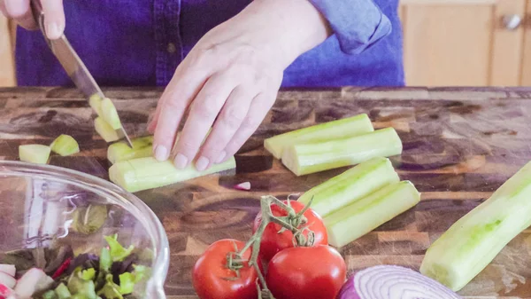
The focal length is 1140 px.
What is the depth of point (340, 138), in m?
1.135
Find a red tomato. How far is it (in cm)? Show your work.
Pixel: (287, 236)
Edge pixels: (262, 238), (322, 221)
Apparent span = √((322 - 262)² + (238 - 221)²) = 62 px
Physical span ≈ 5.2 cm
Distance from the camera = focal length × physical span / apparent span = 1140 × 5.2 / 62 = 95.6 cm
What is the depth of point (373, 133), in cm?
114.2
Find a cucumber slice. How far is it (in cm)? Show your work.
Pixel: (157, 173)
Edge pixels: (109, 176), (235, 166)
Apparent span = √((235 - 109)² + (176 - 166)²) = 126 px
Physical span ≈ 12.1 cm
Distance from the camera = focal length × physical span / apparent span = 1140 × 12.1 / 126 = 109.5 cm
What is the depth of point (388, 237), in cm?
101.9
